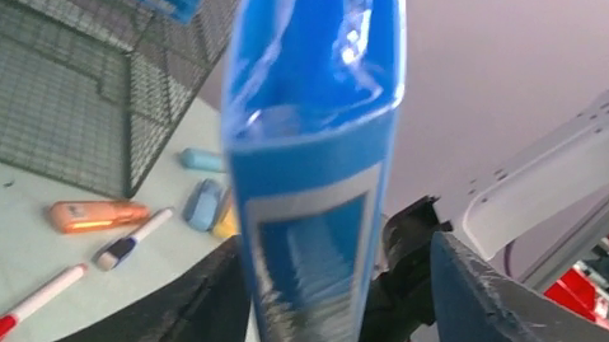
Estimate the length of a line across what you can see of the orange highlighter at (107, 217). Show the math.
Actual size: about 8.1 cm
Edges: (50, 217), (148, 217)
Apparent size = 148 - 50 = 98 px
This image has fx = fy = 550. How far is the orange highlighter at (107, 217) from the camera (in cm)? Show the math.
Depth = focal length * actual size / apparent size = 550 * 8.1 / 98 = 45.5 cm
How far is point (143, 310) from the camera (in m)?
0.091
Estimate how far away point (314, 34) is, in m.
0.058
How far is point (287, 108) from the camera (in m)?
0.057
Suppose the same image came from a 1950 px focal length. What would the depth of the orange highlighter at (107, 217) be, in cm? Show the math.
Depth = focal length * actual size / apparent size = 1950 * 8.1 / 98 = 161.2 cm
